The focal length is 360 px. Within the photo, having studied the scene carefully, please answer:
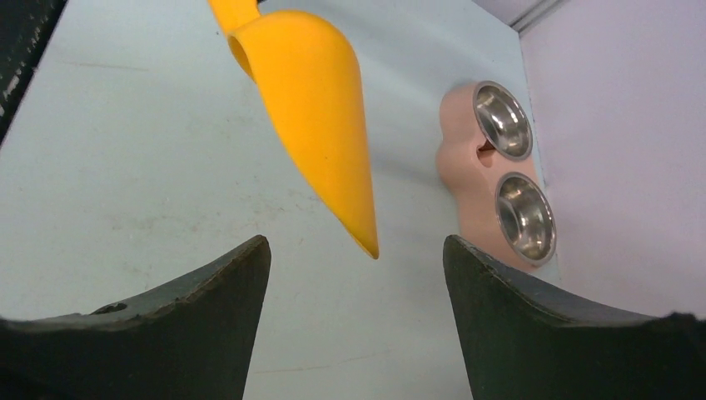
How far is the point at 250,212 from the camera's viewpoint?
0.346 metres

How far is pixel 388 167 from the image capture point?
1.511 feet

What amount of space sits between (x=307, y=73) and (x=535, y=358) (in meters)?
0.114

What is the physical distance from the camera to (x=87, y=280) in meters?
0.265

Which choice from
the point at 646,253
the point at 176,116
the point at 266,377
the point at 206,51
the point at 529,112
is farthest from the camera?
the point at 529,112

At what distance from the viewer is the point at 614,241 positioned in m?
0.557

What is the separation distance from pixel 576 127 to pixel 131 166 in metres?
0.694

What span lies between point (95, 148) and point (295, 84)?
0.824 feet

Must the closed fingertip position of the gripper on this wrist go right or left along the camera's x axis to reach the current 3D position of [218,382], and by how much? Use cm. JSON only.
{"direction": "left", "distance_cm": 3.7}

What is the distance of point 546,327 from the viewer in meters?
0.068

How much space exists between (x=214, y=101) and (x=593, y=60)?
0.665 m

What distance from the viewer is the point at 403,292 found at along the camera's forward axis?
0.413 meters

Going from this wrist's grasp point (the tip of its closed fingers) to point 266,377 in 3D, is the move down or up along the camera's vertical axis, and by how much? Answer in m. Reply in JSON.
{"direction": "down", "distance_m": 0.135}

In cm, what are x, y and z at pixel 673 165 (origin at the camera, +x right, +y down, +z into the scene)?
(46.1, -5.1, 51.5)

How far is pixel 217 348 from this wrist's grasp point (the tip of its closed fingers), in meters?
0.068

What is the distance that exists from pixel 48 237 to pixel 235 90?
209 mm

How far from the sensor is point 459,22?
65.9cm

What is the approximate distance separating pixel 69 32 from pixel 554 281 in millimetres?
695

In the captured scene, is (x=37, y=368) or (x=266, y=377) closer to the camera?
(x=37, y=368)

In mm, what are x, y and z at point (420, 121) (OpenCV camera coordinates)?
(92, -115, 518)

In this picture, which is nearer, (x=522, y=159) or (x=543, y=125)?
(x=522, y=159)

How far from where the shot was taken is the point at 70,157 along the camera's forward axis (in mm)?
282

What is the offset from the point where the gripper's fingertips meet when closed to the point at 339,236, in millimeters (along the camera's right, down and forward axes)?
(-17, 21, 241)

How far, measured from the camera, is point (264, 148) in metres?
0.374

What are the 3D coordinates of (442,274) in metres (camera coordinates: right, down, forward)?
(0.109, 0.094, 0.454)

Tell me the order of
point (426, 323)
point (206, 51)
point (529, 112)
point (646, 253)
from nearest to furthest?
point (206, 51) → point (426, 323) → point (646, 253) → point (529, 112)

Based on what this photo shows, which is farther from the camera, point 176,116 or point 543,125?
point 543,125
